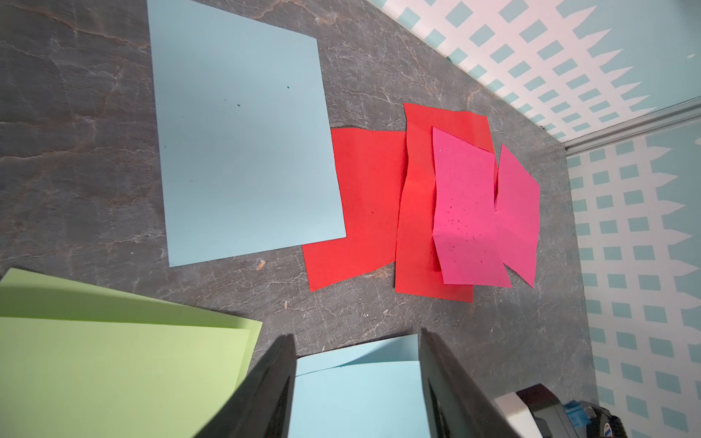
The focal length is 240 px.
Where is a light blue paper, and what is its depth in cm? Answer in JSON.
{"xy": [252, 196], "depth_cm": 21.3}
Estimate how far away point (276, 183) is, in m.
0.226
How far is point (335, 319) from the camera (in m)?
0.236
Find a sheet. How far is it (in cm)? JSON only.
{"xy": [368, 152], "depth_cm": 28.7}
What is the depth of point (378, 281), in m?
0.268
